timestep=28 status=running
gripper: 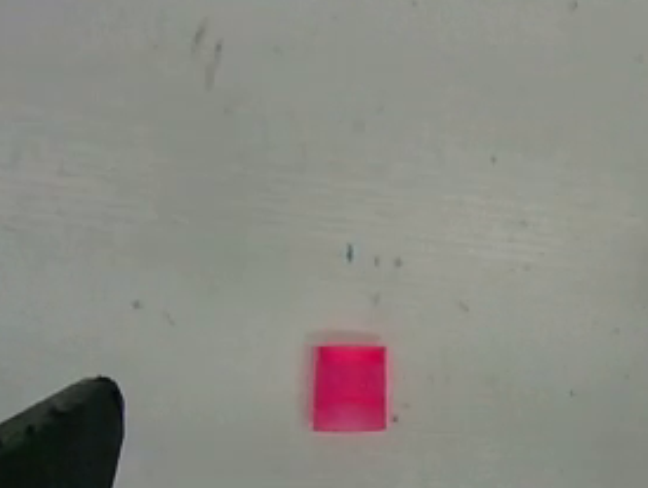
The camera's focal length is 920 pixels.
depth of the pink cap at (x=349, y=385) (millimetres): 329
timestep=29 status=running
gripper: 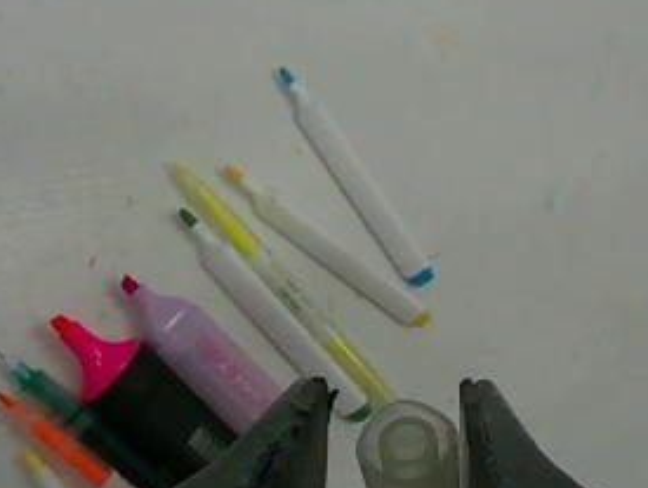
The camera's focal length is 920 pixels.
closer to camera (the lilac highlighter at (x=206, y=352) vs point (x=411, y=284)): lilac highlighter at (x=206, y=352)
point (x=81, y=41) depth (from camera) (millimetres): 344
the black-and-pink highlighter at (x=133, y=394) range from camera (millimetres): 316
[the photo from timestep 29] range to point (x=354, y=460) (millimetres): 380
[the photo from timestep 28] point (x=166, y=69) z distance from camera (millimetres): 342
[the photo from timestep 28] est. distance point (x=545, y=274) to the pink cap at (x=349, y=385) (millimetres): 88
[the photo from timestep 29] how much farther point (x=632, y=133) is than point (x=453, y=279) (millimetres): 103
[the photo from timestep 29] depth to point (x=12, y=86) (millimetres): 328
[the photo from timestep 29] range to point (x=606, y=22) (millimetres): 537
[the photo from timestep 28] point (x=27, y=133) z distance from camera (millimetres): 337
